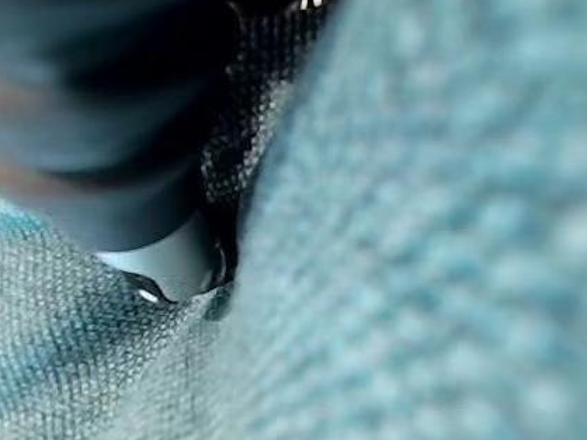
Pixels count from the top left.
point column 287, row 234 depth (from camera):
3 inches
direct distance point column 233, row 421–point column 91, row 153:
2 inches
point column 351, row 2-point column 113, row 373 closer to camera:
point column 351, row 2
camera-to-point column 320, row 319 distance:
3 inches
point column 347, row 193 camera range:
3 inches
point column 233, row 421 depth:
3 inches
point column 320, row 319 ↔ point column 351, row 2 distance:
2 inches
